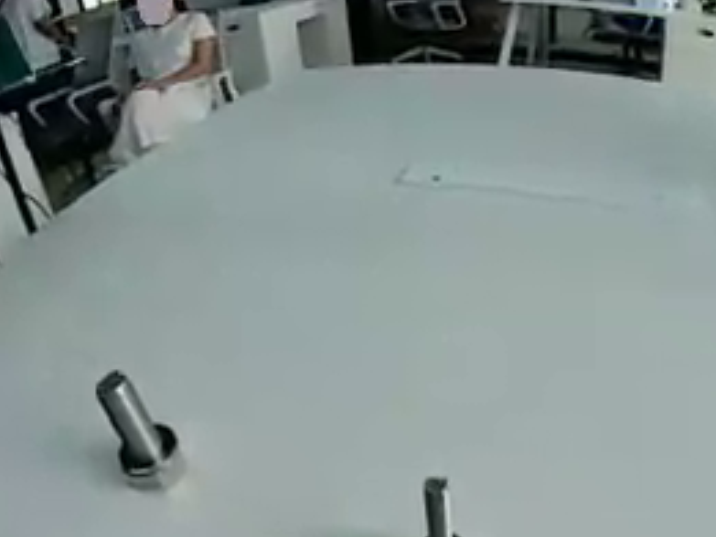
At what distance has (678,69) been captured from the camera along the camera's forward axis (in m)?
2.50

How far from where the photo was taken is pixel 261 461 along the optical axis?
295mm

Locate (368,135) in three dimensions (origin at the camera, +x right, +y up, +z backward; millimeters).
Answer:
(13, 175, -744)

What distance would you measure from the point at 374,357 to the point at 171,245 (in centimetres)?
28.5

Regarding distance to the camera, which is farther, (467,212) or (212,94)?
(212,94)

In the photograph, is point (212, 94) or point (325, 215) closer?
point (325, 215)

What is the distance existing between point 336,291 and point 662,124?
57.3 centimetres

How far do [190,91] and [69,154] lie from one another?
1698 millimetres

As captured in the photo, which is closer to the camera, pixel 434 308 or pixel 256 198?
pixel 434 308

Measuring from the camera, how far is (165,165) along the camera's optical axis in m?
0.78

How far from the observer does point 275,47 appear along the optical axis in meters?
3.72

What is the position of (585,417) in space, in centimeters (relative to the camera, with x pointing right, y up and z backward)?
(12.4, -7.7, -29.0)

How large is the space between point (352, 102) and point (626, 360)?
2.261 feet

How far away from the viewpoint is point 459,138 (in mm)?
694

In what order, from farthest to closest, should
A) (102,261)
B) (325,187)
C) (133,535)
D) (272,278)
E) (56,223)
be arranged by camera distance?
(56,223)
(325,187)
(102,261)
(272,278)
(133,535)

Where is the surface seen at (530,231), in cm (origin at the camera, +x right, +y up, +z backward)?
(14.4, 3.5, -47.5)

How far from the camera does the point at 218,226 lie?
56.6 centimetres

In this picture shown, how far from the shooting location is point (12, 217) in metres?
2.46

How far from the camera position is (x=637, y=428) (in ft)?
0.91

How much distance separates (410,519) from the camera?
25.1 centimetres

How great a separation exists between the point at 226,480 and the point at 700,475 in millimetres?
251

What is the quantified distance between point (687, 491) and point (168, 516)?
26.8 cm

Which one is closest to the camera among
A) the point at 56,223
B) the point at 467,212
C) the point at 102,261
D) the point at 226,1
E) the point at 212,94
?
the point at 467,212
